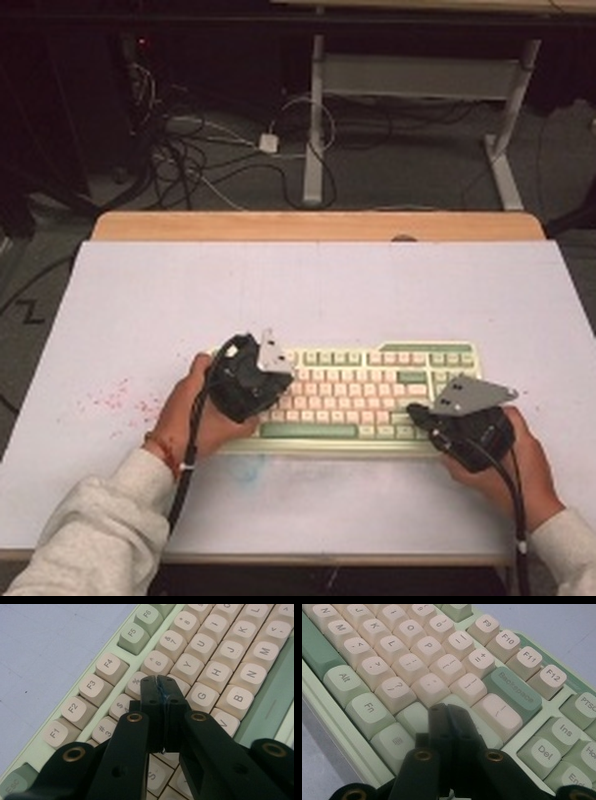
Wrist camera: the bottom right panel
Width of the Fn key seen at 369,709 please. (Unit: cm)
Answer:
1.6
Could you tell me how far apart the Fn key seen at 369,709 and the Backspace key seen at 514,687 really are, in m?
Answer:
0.085
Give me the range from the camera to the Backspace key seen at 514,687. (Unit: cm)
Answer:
12.7
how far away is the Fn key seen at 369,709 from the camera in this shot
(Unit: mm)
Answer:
109
